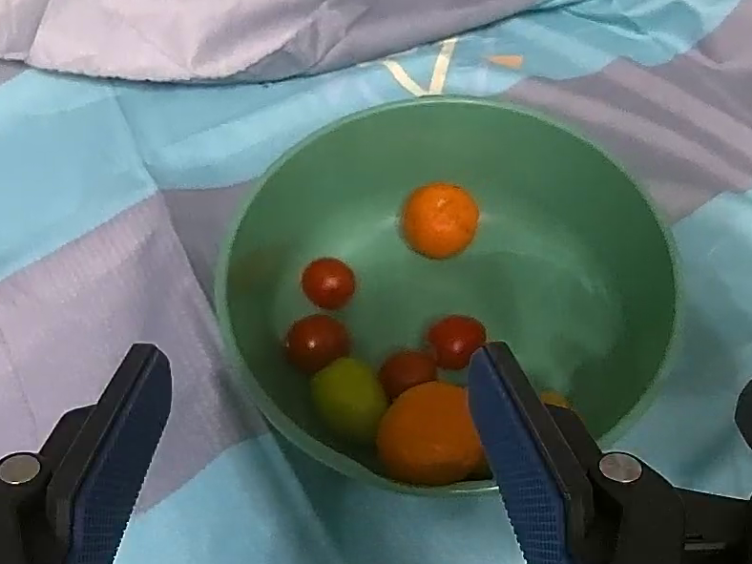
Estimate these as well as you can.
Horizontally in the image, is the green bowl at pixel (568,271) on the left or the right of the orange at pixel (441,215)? Right
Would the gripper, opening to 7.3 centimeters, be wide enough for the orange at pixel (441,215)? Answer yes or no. Yes
